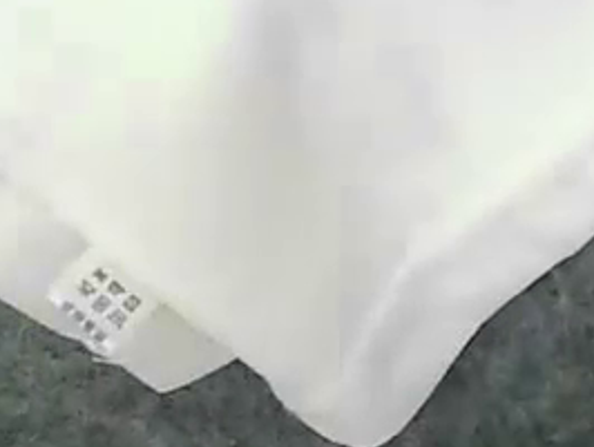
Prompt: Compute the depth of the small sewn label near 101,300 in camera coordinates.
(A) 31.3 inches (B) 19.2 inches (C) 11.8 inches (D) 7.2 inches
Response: D

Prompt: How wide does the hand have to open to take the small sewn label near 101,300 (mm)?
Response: 16 millimetres

